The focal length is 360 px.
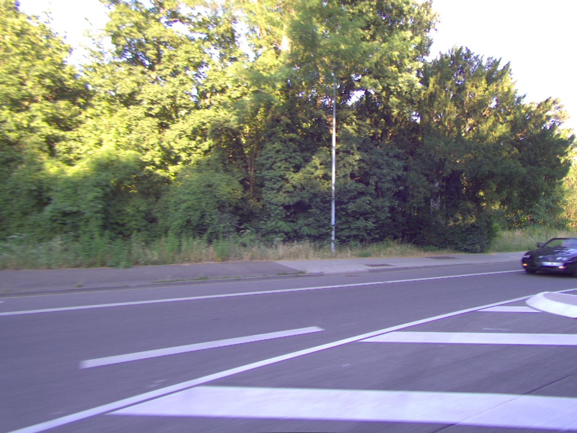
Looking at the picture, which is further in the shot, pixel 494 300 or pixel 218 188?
pixel 218 188

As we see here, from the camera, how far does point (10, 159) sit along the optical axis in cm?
1394

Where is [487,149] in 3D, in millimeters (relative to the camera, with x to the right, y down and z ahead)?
(9130, -2966, 16006)

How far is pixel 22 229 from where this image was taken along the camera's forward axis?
13746 millimetres

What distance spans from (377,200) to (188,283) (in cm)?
1078

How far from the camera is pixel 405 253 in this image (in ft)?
58.2

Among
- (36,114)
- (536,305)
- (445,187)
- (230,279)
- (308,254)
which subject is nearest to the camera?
(536,305)

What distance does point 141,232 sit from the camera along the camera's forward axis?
48.0 feet

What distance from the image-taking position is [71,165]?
14.6 m

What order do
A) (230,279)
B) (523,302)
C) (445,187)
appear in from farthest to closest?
(445,187) > (230,279) > (523,302)

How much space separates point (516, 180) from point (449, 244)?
4.85 meters

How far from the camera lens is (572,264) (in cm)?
1141

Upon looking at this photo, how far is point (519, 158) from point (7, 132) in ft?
81.0

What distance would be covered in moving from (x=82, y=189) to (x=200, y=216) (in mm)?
4414

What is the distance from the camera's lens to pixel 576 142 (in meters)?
52.1

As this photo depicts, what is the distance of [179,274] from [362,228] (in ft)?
33.4

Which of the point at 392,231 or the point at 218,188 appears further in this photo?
the point at 392,231

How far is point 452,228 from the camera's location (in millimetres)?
20013

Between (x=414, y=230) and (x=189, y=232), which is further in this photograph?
(x=414, y=230)

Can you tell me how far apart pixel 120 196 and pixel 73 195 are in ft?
6.81

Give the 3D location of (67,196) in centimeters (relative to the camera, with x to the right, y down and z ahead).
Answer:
(-777, -66, 1279)

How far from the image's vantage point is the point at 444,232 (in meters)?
20.3

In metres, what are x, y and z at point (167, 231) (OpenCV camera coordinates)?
(-4.28, 0.51, 12.72)
